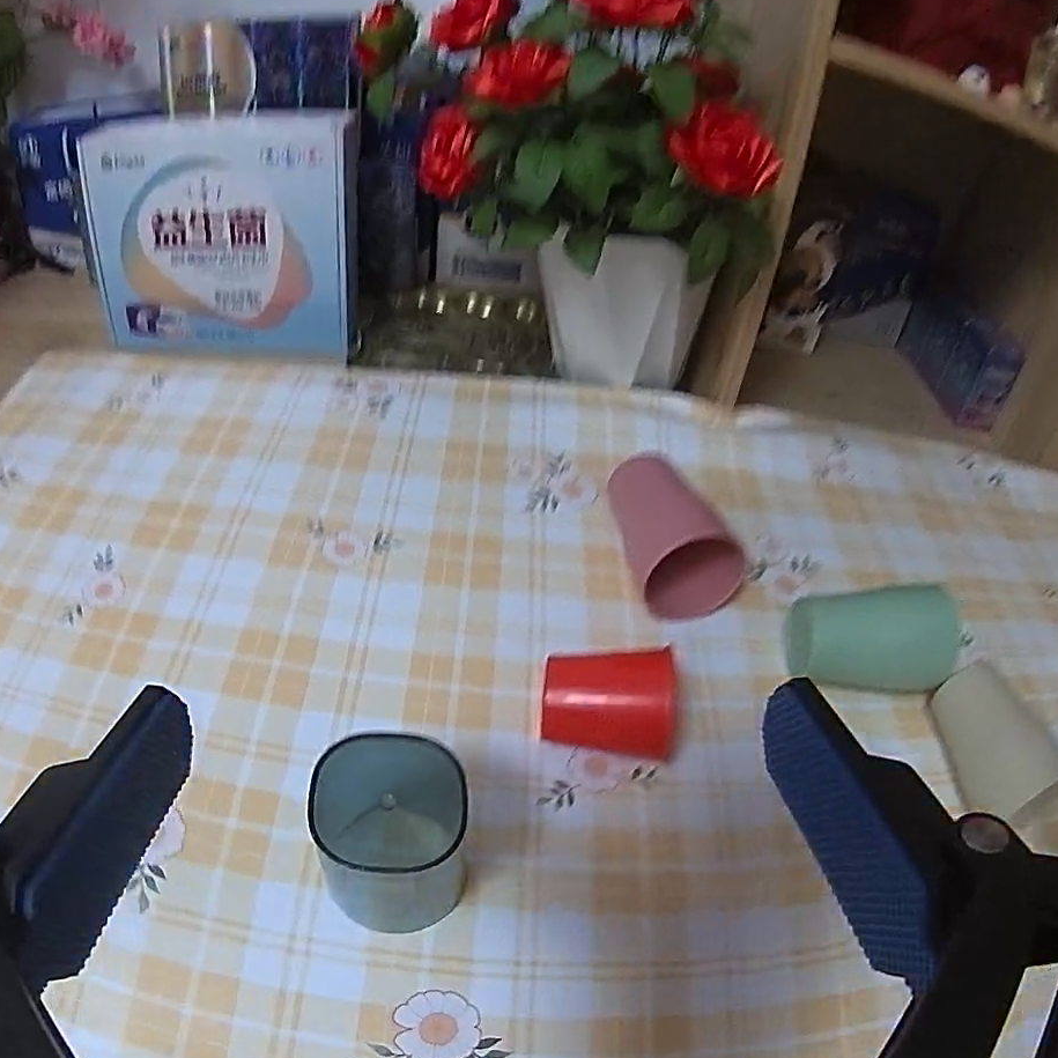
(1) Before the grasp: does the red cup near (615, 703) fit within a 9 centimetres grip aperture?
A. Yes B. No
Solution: A
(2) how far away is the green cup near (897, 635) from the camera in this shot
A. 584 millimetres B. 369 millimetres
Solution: B
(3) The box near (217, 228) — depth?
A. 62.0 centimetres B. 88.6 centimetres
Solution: A
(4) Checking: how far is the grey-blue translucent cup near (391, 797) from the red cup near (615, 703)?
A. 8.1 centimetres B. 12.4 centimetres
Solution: B
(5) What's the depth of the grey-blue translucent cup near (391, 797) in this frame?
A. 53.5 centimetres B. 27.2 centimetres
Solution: B
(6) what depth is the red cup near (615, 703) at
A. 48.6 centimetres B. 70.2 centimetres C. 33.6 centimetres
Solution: C
